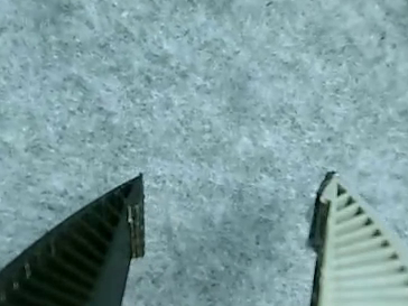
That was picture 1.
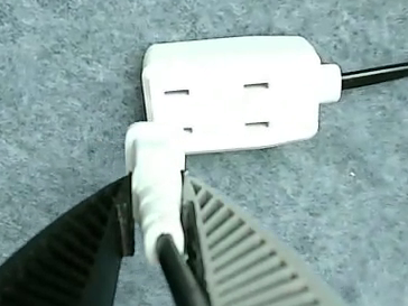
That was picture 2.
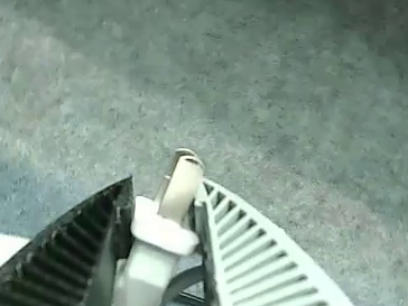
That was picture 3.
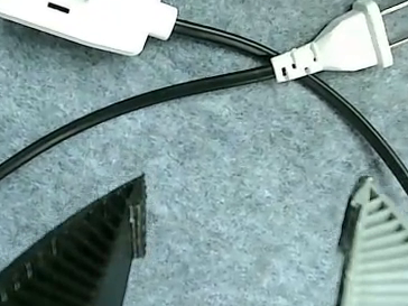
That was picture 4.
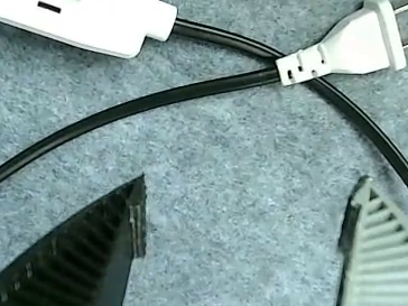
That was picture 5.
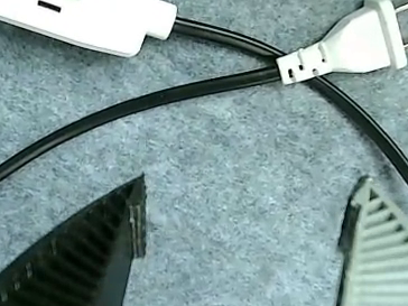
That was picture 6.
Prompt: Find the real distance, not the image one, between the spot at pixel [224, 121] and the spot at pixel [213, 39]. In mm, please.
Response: 31 mm.

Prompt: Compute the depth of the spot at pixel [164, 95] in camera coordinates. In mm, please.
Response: 172 mm.

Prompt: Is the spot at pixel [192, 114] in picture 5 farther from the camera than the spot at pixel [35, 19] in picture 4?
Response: Yes.

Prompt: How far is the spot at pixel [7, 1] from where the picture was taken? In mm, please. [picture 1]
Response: 118 mm.

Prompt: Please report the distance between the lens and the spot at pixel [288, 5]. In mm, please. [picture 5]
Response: 165 mm.

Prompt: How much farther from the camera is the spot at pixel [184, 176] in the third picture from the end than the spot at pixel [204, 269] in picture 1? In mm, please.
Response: 49 mm.

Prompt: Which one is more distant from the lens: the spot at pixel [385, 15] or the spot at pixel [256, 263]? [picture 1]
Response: The spot at pixel [256, 263].

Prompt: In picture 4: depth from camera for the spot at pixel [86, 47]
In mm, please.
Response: 176 mm.

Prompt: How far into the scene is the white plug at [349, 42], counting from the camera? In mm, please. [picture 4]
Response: 171 mm.

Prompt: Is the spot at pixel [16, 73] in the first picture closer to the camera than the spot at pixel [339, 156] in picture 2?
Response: Yes.

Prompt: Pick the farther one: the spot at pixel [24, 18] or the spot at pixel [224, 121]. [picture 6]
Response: The spot at pixel [224, 121].

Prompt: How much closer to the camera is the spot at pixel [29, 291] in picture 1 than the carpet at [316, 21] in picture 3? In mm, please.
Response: 190 mm.

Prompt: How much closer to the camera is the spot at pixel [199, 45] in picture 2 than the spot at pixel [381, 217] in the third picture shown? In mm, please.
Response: 124 mm.

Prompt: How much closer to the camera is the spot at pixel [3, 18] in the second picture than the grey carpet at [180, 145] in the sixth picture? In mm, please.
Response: 37 mm.

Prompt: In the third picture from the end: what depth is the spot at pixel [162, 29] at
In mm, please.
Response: 159 mm.

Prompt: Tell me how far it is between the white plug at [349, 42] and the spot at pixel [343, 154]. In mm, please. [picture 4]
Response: 48 mm.

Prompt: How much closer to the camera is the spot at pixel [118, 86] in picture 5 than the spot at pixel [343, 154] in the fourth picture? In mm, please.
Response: 27 mm.

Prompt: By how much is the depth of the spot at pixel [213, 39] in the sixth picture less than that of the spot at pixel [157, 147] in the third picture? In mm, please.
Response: 96 mm.

